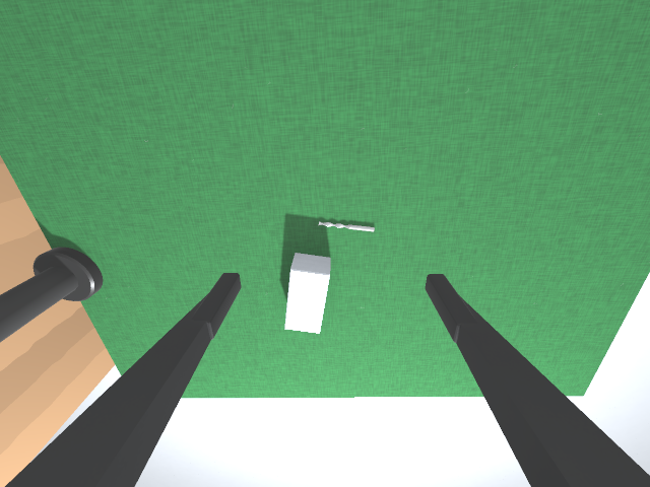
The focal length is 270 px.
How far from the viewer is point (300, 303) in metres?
0.39

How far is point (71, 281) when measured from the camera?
40.9cm

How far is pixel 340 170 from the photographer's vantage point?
35.4 cm

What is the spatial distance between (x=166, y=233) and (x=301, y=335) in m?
0.27

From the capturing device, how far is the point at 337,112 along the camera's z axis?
1.064 feet

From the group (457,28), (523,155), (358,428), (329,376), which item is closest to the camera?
(457,28)

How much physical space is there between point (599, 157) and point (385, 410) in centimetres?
179.1

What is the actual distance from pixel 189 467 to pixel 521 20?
114.77 inches

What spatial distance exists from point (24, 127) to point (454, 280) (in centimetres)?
61.6

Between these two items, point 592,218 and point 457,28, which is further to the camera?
point 592,218

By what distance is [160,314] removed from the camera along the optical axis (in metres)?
0.47

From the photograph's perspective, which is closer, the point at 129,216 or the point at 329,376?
the point at 129,216

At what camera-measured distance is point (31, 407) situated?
49.0 cm

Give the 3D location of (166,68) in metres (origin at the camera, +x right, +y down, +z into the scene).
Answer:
(-0.181, -0.199, 0.311)

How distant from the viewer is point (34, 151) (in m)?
0.36

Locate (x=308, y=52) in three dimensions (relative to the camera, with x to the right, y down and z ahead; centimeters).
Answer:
(-1.8, -21.0, 30.0)

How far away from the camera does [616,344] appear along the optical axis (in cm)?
141.5
